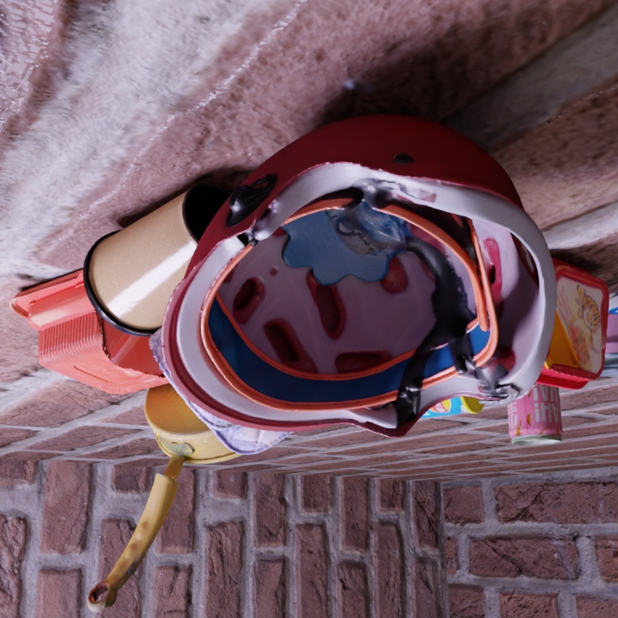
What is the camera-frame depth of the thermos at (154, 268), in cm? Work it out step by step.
Edge pixels: (200, 184), (124, 332)
Real span parallel to the image plane ≈ 13.0 cm
Span in the image = √((200 − 124)² + (332 − 184)²) = 166 px
Focal length ≈ 790 px
Distance from the camera = focal length × real span ÷ span in the image = 790 × 13.0 ÷ 166 = 61.9 cm
